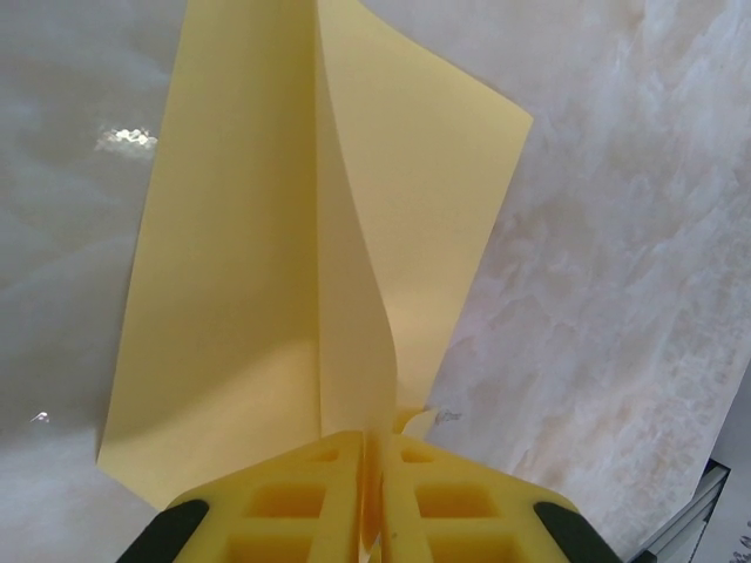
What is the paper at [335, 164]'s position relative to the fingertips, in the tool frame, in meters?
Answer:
Left: 0.009 metres, up: 0.050 metres, forward: 0.040 metres.
